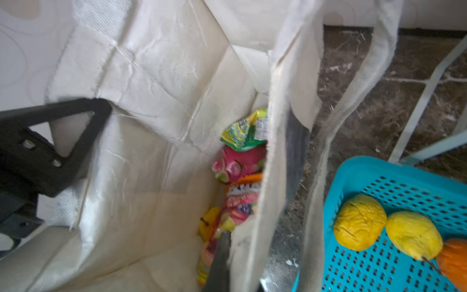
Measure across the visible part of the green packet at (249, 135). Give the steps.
True size ≈ 4.9 cm
Edge pixels: (241, 120), (256, 146)
Apparent size = √((256 − 241)² + (146 − 120)²) = 30 px
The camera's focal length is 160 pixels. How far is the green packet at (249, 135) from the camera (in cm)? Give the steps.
Distance = focal length × true size / apparent size = 160 × 4.9 / 30 = 26.1 cm
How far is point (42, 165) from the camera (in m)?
0.132
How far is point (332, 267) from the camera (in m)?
0.275
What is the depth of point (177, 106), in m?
0.216
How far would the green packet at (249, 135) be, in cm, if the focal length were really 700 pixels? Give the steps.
Distance = focal length × true size / apparent size = 700 × 4.9 / 30 = 114.3 cm
